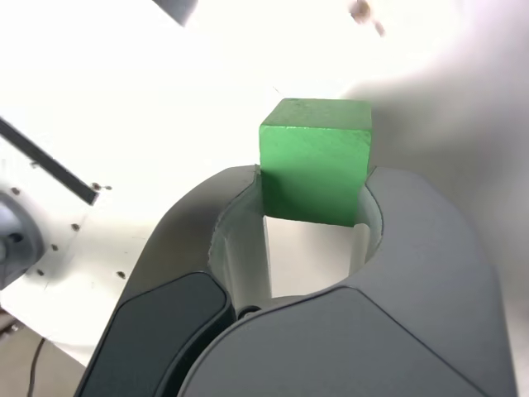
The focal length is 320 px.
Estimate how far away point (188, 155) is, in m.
0.251
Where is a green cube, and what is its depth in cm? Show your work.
Position in the image: (315, 141)
Edges: (260, 154), (368, 165)
Apparent size = sqrt((368 - 260)^2 + (165 - 154)^2) = 109 px
Real size ≈ 3.6 cm
Distance from the camera = focal length * real size / apparent size = 320 * 3.6 / 109 = 10.6 cm
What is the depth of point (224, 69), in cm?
21.3
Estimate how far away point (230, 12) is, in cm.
19.6
